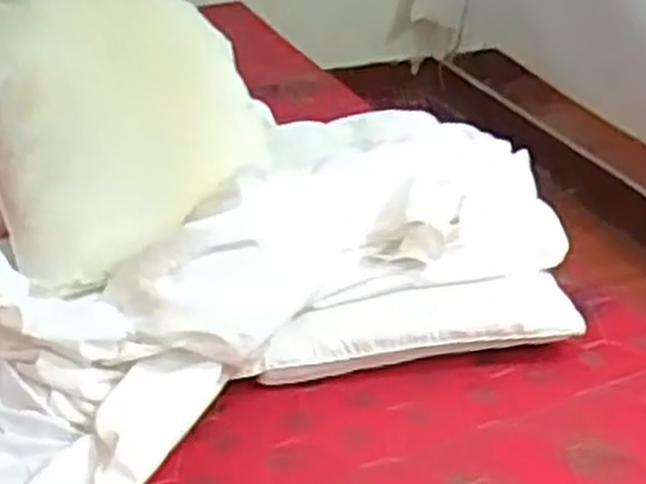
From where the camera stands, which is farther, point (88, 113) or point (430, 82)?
point (430, 82)

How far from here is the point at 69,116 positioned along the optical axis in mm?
1195

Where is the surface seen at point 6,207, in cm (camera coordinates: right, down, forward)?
(-39.8, -4.4, 117.3)

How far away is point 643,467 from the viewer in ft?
3.38

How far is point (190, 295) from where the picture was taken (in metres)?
1.06

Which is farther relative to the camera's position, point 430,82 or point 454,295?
point 430,82

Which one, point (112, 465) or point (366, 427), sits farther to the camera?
point (366, 427)

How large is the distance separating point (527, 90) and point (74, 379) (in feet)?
5.44

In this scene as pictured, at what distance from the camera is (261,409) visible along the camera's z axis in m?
1.09

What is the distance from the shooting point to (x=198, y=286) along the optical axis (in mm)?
1067

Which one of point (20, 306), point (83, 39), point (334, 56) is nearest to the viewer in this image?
point (20, 306)

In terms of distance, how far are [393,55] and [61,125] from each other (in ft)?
4.02

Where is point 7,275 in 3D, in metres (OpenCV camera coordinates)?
(-0.373, 0.040, 1.103)

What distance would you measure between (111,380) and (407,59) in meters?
1.45

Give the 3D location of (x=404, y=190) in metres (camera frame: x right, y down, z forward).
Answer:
(0.101, -0.064, 1.152)

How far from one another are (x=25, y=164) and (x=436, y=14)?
1.25 meters

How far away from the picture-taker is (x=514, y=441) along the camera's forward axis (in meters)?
1.08

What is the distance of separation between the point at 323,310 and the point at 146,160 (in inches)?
12.99

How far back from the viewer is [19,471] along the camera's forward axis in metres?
0.99

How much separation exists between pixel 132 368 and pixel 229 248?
17.5 cm

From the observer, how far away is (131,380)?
105.4 centimetres

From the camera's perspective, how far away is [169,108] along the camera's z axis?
49.26 inches

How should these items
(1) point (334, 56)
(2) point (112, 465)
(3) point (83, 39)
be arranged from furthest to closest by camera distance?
(1) point (334, 56) → (3) point (83, 39) → (2) point (112, 465)
